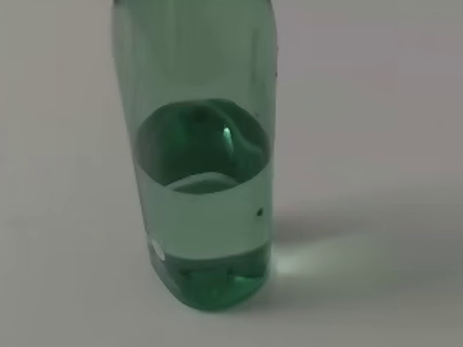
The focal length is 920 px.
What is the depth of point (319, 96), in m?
0.56
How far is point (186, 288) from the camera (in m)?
0.45
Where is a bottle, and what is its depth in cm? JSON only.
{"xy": [194, 14], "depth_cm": 33.9}
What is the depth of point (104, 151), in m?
0.54
